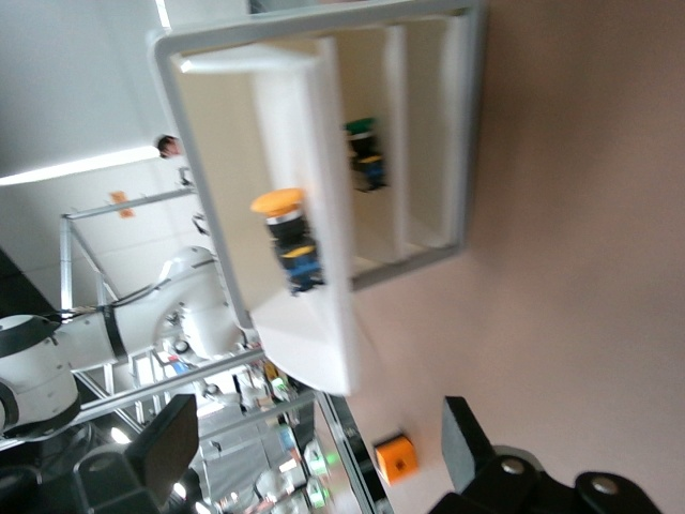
| width of the orange block seen at 396,455 in scene | 9.1 centimeters |
| distance from camera to the orange block seen at 396,455 | 90.3 centimeters |
